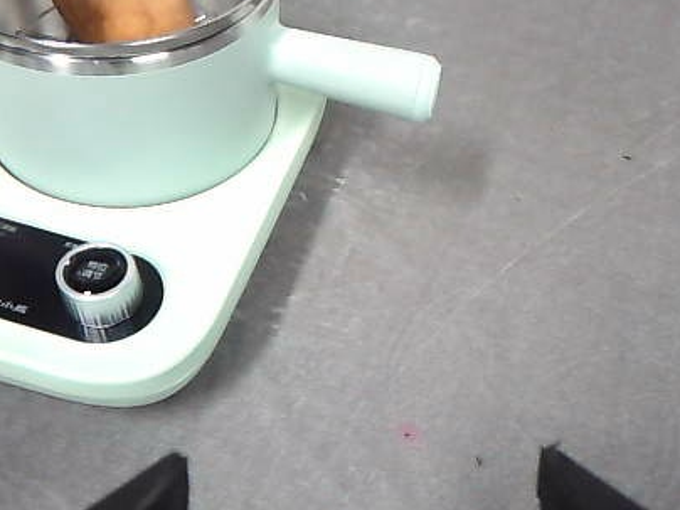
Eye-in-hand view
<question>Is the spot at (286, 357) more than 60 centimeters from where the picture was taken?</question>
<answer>No.</answer>
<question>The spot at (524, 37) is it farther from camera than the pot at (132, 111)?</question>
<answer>Yes.</answer>
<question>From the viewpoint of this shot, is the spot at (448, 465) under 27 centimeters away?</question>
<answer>No.</answer>
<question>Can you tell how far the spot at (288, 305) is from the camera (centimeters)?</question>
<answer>It's 41.6 centimeters away.</answer>
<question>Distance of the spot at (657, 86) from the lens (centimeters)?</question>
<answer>56.0 centimeters, roughly.</answer>
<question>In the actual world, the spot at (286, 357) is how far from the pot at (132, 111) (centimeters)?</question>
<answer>Just about 14.5 centimeters.</answer>
